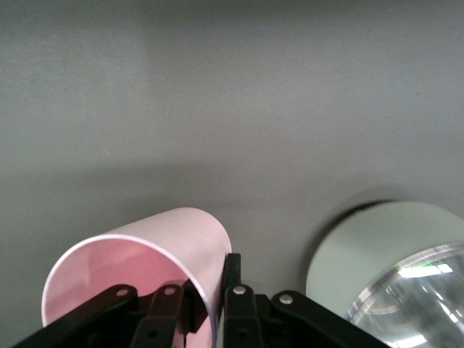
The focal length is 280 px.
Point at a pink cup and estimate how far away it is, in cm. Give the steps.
Location: (177, 244)
Endpoints: (59, 258), (219, 282)
Apparent size = sqrt((219 - 59)**2 + (282 - 258)**2) = 162 px
True size ~ 7.7 cm
Depth = focal length * true size / apparent size = 280 * 7.7 / 162 = 13.3 cm
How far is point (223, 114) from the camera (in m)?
0.352
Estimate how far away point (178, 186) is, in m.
0.372
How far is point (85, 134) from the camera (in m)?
0.349
